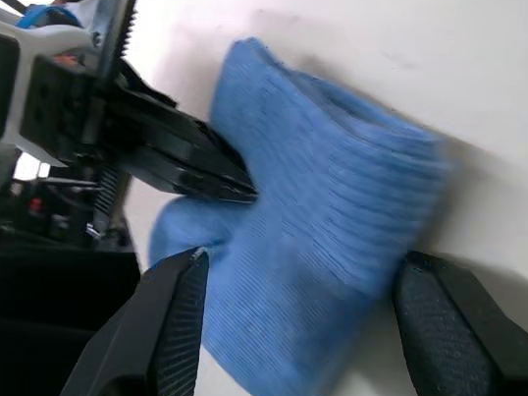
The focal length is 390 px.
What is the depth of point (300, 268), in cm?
10.3
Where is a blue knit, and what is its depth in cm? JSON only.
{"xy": [347, 176], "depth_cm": 8.7}
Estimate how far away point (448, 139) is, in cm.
9.0
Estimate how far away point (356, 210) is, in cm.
8.6
